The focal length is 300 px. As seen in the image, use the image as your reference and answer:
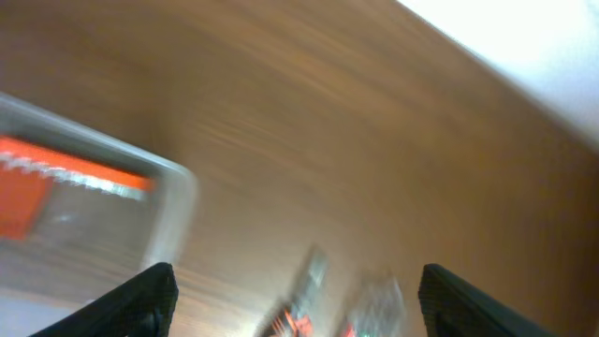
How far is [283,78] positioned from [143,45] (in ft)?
0.463

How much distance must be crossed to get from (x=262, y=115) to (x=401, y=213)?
0.709 ft

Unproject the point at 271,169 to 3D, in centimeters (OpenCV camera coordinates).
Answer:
(-2.8, 0.3, 33.6)

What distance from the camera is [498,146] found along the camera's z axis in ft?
1.421

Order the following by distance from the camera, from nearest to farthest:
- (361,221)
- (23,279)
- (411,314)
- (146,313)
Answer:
(146,313), (23,279), (361,221), (411,314)

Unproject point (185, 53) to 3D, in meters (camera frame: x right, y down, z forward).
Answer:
(-0.111, -0.114, 0.303)

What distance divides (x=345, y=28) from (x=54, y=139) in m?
0.320

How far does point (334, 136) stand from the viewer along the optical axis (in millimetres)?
356

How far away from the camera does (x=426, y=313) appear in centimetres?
9.0

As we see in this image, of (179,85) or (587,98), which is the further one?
(587,98)

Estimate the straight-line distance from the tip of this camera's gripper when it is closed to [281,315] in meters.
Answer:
0.288

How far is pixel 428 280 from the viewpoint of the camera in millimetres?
90

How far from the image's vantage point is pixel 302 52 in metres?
0.339

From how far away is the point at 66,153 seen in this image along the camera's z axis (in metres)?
0.277

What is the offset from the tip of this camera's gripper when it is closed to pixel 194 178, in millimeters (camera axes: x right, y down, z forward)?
(-105, -24, 218)

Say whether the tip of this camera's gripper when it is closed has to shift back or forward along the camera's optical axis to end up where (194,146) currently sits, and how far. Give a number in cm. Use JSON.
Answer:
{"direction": "forward", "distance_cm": 21.6}

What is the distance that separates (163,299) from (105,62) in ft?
0.912

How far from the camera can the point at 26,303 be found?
0.902 feet

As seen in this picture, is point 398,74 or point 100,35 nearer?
point 100,35

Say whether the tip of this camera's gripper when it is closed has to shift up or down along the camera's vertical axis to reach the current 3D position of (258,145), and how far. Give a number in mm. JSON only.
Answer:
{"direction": "up", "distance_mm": 59}

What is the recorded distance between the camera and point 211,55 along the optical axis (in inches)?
12.22

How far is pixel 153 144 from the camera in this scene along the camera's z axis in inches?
11.78

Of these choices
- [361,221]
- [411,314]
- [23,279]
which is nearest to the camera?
[23,279]

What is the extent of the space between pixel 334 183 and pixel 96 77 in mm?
265

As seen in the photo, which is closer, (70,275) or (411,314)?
(70,275)

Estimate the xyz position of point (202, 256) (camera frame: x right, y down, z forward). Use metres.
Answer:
(-0.099, 0.093, 0.319)

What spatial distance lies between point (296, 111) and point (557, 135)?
16.73 inches
